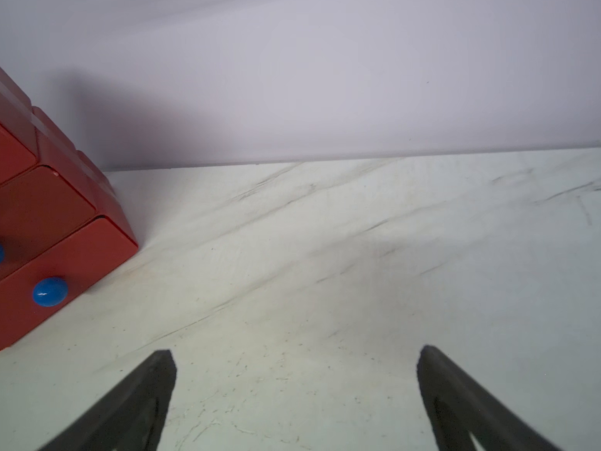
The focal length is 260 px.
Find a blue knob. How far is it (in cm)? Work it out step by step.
Pixel: (51, 289)
Opposite edges: (44, 279), (56, 304)
Size in pixels = sqrt((56 - 44)^2 + (304 - 279)^2) = 28 px
Actual size ≈ 3.0 cm
Depth = focal length * actual size / size in pixels = 260 * 3.0 / 28 = 27.9 cm
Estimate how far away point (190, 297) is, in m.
0.302
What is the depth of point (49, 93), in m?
0.445
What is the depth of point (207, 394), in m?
0.237
